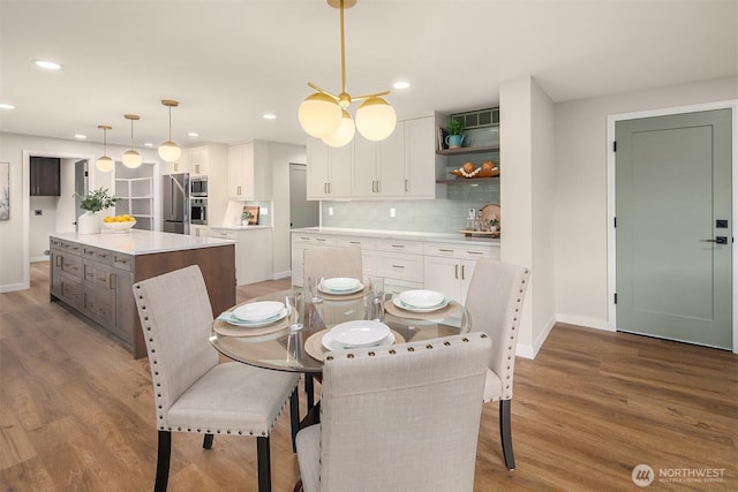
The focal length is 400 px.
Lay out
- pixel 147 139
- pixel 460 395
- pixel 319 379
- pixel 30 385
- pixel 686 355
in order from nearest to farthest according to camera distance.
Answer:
pixel 460 395 → pixel 319 379 → pixel 30 385 → pixel 686 355 → pixel 147 139

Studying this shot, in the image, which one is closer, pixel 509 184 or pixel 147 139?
pixel 509 184

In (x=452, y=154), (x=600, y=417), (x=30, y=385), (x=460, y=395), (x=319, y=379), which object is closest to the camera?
(x=460, y=395)

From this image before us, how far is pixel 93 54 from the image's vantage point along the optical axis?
9.09ft

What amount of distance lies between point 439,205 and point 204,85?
2.82 metres

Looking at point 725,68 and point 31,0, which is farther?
point 725,68

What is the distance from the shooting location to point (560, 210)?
13.6 ft

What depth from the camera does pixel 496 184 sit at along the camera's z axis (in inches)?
171

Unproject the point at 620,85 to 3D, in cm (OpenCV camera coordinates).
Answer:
(222, -141, 350)

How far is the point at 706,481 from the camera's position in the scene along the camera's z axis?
1853 millimetres

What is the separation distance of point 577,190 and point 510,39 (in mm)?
2068

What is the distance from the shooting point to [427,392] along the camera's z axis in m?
0.96

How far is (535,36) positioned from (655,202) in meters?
2.18

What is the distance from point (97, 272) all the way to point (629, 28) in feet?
15.6

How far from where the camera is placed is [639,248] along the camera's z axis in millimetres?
3762

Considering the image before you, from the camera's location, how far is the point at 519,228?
3.34 m

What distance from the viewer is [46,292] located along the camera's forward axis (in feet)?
18.7

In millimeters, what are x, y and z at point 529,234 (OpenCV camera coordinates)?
(1331, -95, 3287)

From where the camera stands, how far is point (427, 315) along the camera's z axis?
76.4 inches

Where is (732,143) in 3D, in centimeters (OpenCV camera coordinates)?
(302, -85, 329)

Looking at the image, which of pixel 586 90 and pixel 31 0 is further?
pixel 586 90

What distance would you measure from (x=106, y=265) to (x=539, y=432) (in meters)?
3.82

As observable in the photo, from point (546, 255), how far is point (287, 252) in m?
4.35
